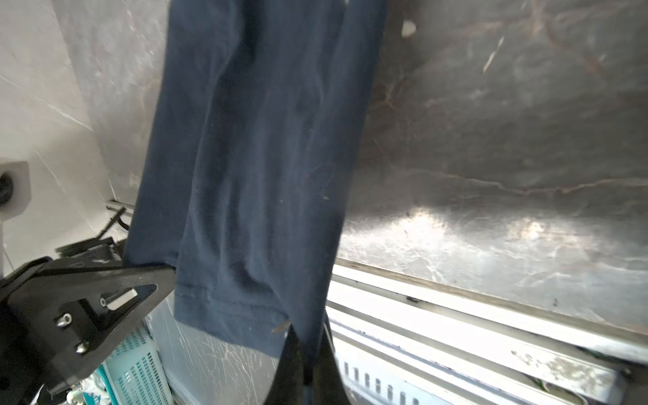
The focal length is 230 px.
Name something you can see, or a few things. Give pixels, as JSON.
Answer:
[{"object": "navy cloth", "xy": [259, 157]}]

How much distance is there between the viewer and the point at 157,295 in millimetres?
167

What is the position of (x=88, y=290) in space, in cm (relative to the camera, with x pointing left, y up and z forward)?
(13.9, -5.2, 14.2)

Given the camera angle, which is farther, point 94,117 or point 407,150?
point 94,117

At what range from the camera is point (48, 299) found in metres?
0.13

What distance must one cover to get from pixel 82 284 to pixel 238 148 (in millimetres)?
125

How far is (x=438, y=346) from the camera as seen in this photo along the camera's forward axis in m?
0.17

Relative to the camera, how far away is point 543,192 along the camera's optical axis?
0.384ft

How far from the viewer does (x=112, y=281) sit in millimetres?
148

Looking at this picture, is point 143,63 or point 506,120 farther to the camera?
point 143,63

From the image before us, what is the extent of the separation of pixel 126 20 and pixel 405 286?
1.444 ft

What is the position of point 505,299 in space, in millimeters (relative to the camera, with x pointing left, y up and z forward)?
(-120, -57, 140)

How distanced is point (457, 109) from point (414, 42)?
0.143 feet

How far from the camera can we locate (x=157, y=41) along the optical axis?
0.27 metres

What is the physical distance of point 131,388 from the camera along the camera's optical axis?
56.3cm

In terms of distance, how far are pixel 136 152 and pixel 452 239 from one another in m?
0.47

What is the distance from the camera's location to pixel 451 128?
13.1 cm

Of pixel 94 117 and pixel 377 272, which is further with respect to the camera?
pixel 94 117
